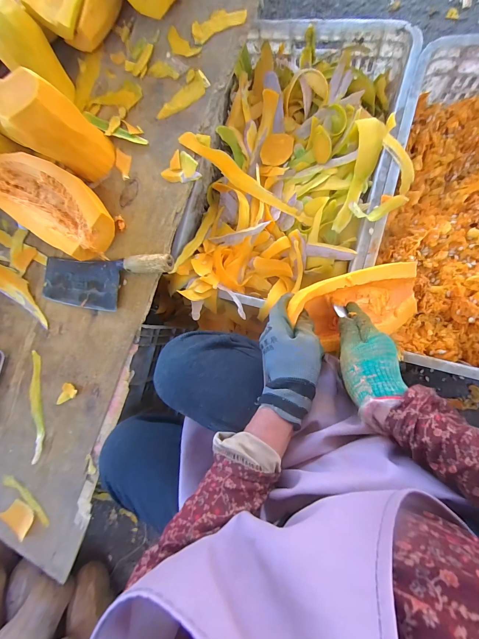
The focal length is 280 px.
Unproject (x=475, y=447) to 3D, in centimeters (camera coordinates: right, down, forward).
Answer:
(20.4, 11.1, 24.0)

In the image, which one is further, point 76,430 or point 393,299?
point 76,430

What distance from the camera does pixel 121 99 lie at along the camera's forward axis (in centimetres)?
47.1

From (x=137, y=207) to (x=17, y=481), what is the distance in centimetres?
54.4

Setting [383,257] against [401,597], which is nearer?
[401,597]

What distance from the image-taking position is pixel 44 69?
450 mm

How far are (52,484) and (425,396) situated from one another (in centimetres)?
61.3

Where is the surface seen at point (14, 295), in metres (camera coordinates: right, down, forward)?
(-0.412, -0.045, 0.509)

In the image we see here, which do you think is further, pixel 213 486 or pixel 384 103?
pixel 384 103

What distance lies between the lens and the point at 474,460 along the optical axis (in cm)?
23.5

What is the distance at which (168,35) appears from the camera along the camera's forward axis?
452 mm

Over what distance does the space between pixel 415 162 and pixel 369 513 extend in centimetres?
59.9

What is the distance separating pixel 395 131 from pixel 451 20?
51.8 cm

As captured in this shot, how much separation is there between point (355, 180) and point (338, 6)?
0.612 metres

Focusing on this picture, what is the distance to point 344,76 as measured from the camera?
0.506m

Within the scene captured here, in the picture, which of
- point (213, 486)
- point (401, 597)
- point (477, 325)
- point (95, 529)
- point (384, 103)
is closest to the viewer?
point (401, 597)

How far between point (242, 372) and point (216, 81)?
45.6cm

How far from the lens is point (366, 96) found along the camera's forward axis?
0.524 meters

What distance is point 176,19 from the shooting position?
44.9 cm

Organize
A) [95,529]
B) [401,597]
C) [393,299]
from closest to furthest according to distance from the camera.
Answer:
[401,597], [393,299], [95,529]

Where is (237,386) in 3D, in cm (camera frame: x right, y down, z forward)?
(-0.3, 8.4, 34.7)

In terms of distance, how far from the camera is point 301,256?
0.524 m

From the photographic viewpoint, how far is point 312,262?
0.525 meters
